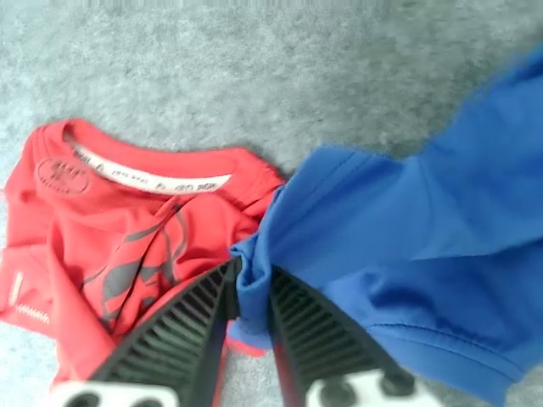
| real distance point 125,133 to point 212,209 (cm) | 7.9 |
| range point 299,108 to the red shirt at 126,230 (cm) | 12.5 |
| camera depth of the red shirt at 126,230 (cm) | 21.8 |
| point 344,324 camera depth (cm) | 9.7 |
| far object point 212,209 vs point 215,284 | point 212,209 |
